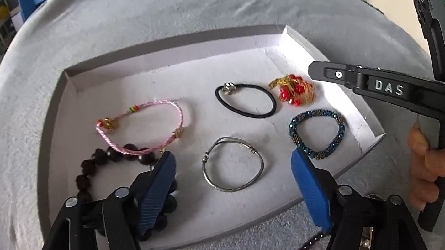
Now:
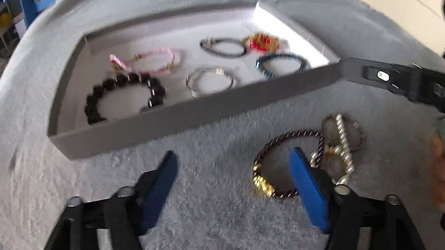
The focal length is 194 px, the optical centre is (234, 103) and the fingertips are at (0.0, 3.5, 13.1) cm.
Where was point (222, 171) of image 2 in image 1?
out of view
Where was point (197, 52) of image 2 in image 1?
[213, 106]
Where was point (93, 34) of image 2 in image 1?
[75, 69]
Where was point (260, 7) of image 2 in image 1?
[288, 34]
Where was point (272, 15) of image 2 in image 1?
[302, 47]
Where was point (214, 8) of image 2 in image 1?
[229, 36]
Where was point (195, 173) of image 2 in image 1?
out of view
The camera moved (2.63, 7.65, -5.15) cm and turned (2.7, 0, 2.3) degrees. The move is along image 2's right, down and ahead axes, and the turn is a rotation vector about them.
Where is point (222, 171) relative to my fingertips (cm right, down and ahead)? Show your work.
Match in image 1: out of view, so can't triangulate
Depth by eye ≈ 13.5 cm
Right of the camera ≈ -0.8 cm
Down from the camera ≈ 5.0 cm
Offset = (right, down, depth) - fingertips = (-0.8, 5.0, 13.5) - (0.0, 3.5, 13.1) = (-0.8, 1.5, 0.4) cm
Between the fingers? maybe
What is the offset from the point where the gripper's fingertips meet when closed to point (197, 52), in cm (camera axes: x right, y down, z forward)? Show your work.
Match in image 1: (213, 106)
Lens distortion: small
Corrected for the turn = (213, 106) rotated by (-2.7, 0, -2.3) degrees = (213, 116)
Shift in y = 116 - 52 = 64 px
Pixels from centre = 116 - 103 = 13 px
Depth = (focal length × move down - pixels from centre × move ahead) / shift = (194 × 7.65 - 13 × (-5.15)) / 64 = (1484.1 - (-66.95)) / 64 = 1551.05 / 64 = 24.2 cm
Right of the camera ≈ -4.8 cm
Down from the camera ≈ -6.6 cm
Offset = (right, down, depth) - fingertips = (-4.8, -6.6, 24.2) - (0.0, 3.5, 13.1) = (-4.8, -10.1, 11.1) cm
Between the fingers? no
